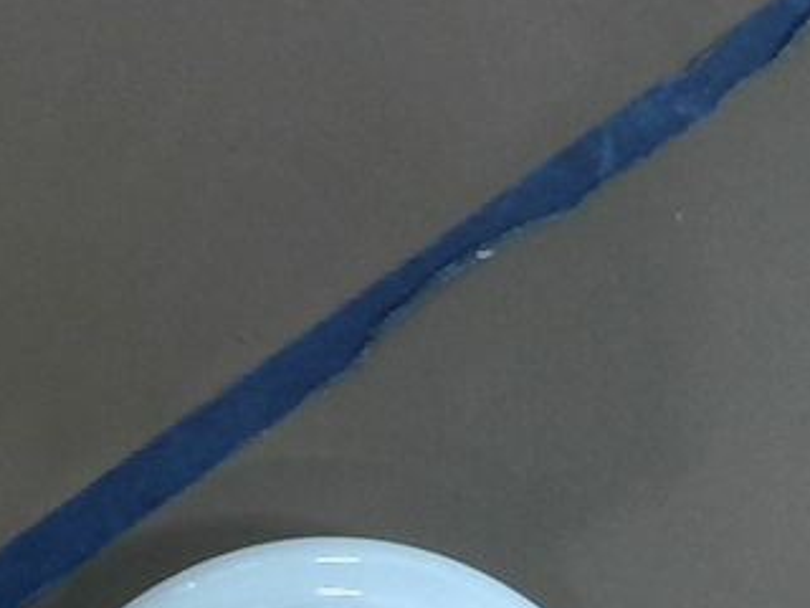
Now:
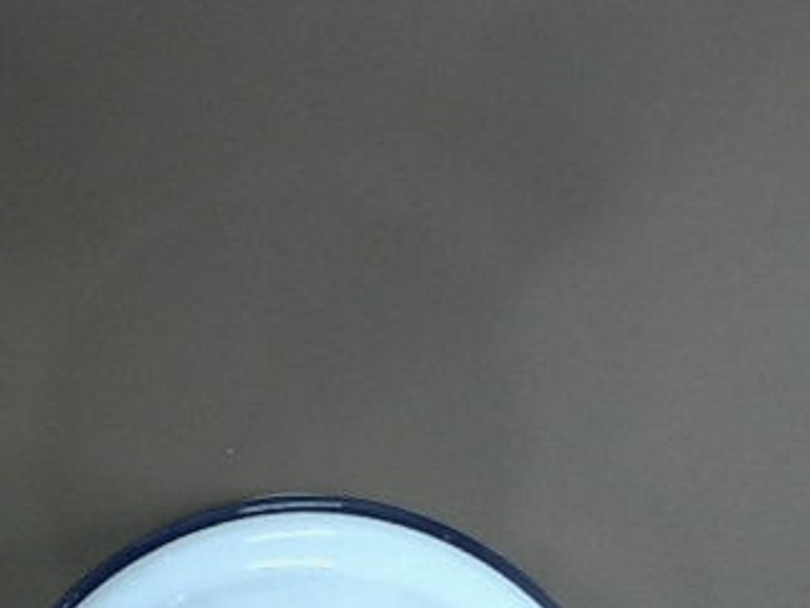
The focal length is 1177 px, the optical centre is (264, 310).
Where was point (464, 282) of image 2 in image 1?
out of view
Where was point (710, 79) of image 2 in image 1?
out of view
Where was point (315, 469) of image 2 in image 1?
out of view
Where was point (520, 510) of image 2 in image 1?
out of view
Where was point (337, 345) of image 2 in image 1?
out of view
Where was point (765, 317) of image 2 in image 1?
out of view
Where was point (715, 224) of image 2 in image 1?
out of view
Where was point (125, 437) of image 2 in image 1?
out of view
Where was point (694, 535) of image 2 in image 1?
out of view
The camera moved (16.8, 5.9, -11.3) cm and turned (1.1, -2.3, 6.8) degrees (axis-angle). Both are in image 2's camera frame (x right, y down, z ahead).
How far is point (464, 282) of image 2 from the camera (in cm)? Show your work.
Same point in image 1: out of view, so can't triangulate
Depth by eye ≈ 30.0 cm
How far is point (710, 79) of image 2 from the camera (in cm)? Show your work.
Same point in image 1: out of view, so can't triangulate
Depth by eye ≈ 30.5 cm
